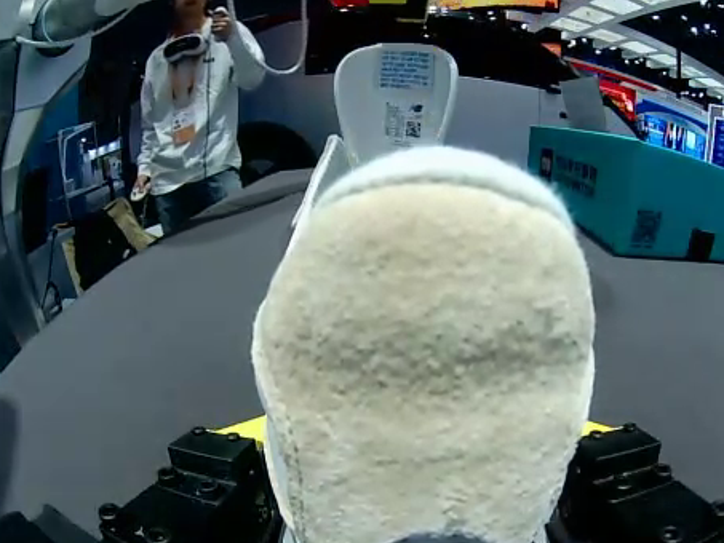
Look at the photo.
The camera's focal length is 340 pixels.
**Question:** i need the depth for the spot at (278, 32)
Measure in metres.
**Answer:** Approx. 2.231 metres.

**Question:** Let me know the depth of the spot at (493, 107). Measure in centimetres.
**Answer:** Approx. 221.9 centimetres.

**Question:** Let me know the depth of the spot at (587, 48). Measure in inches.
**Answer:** Approx. 131.8 inches.

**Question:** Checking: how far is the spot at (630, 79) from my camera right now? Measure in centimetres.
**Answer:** Approx. 329.6 centimetres.

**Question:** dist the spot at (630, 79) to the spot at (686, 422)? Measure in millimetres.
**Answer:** Approx. 5805 millimetres.

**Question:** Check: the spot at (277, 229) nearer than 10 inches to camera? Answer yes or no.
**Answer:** No.

